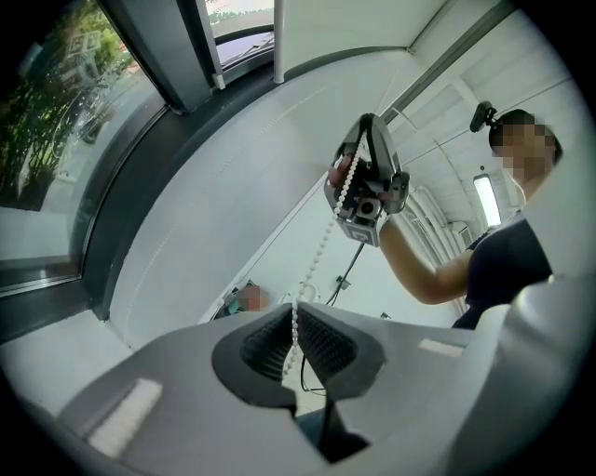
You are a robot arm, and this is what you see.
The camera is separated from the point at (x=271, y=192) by ten inches.
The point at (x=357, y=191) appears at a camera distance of eight inches.
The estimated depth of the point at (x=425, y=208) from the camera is sixty inches.
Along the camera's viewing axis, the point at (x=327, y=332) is three inches out.
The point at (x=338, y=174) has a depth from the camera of seven inches.
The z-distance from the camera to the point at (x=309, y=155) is ten inches.
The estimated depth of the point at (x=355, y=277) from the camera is seventy-four inches.
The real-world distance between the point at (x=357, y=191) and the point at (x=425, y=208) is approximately eighty-five inches.
